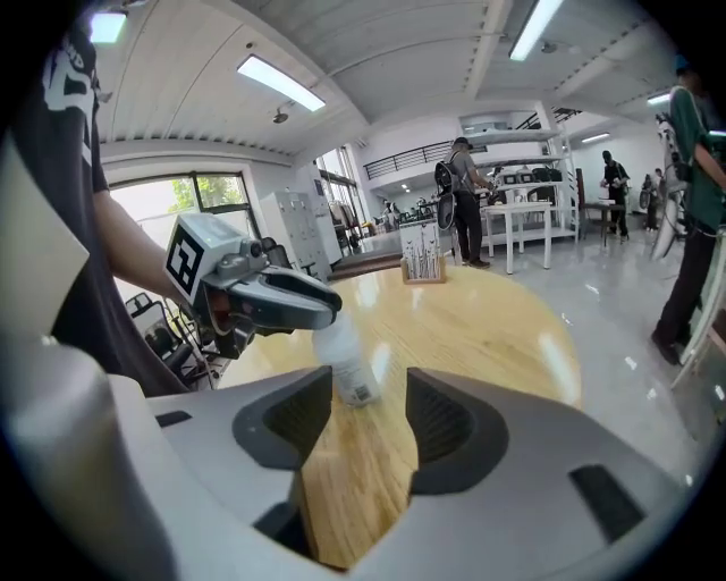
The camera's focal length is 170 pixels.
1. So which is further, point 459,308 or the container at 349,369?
Of point 459,308 and the container at 349,369, the one with the larger depth is point 459,308.
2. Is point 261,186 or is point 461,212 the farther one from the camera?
Measured from the camera, the farther of point 261,186 and point 461,212 is point 261,186.
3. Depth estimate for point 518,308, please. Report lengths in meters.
Point 518,308 appears at a camera distance of 0.217 m.
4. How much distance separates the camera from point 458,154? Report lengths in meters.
Point 458,154 sits 1.594 m from the camera.
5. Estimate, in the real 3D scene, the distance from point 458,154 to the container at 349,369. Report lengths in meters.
Point 458,154 and the container at 349,369 sit about 2.429 m from each other.
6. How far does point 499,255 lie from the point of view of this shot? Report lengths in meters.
The distance between the lens and point 499,255 is 2.178 m.
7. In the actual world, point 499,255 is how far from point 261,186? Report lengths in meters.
Point 499,255 and point 261,186 sit about 4.234 m from each other.
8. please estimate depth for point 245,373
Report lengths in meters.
Relative to the camera, point 245,373 sits at a depth of 0.246 m.
